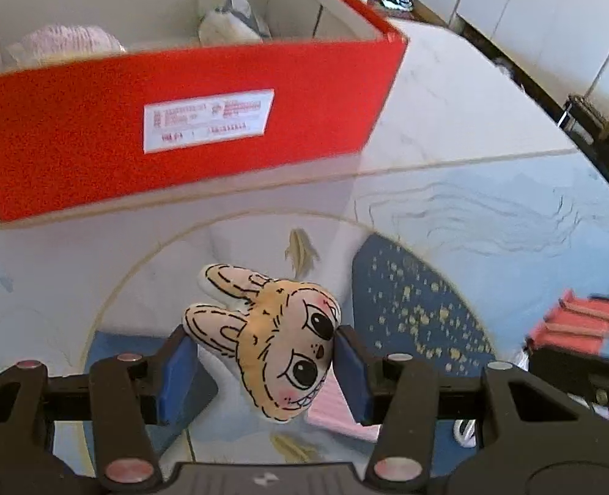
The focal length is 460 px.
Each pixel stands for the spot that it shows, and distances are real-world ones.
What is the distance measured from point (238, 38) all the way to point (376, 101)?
0.402 feet

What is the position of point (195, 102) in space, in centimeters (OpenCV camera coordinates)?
(-6.1, -8.2, 24.4)

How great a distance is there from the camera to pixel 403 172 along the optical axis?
1.197ft

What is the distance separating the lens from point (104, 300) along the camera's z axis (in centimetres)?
23.6

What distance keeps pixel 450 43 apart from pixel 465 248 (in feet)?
1.25

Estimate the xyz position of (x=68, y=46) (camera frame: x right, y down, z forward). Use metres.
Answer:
(-0.147, -0.127, 0.241)

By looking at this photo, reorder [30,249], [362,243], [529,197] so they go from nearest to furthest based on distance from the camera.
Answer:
[30,249]
[362,243]
[529,197]

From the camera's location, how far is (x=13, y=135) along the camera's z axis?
0.652ft

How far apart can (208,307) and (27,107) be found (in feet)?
0.48

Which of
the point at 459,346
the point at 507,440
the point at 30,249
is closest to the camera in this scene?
the point at 507,440

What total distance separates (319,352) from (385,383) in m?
0.05

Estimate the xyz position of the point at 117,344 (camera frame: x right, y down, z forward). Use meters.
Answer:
(-0.098, 0.052, 0.223)

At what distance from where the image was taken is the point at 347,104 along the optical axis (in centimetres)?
30.7

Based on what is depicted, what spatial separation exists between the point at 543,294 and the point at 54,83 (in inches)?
14.00

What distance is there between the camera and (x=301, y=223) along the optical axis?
0.31 meters

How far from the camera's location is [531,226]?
1.203ft

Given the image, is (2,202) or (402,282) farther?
(402,282)

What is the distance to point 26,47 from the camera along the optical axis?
254 millimetres

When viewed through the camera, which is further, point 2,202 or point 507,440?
point 2,202

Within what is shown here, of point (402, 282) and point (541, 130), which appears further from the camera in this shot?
point (541, 130)

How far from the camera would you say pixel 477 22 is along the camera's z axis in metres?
2.24

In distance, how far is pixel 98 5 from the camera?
342 mm

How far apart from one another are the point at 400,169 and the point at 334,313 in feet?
0.78
